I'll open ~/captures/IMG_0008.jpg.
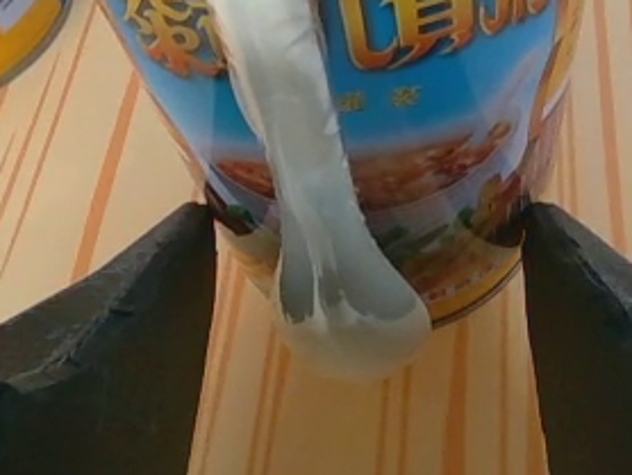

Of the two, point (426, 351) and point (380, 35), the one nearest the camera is point (380, 35).
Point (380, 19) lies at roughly 84 millimeters from the camera.
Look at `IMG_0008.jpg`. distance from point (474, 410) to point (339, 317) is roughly 43 millimeters
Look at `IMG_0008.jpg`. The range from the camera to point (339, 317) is 119 millimeters.
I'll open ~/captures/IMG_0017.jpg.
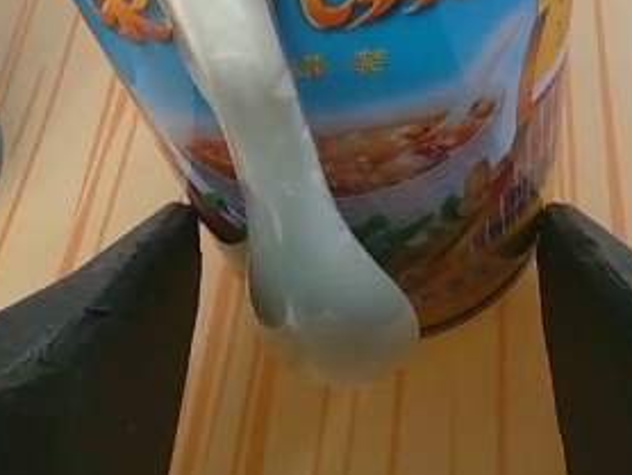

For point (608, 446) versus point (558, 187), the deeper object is point (558, 187).
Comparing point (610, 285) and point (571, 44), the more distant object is point (571, 44).
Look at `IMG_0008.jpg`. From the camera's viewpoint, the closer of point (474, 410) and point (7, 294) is point (474, 410).
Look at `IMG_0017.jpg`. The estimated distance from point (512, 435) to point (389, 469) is 20 millimeters.
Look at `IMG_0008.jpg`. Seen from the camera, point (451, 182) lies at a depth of 111 millimeters.
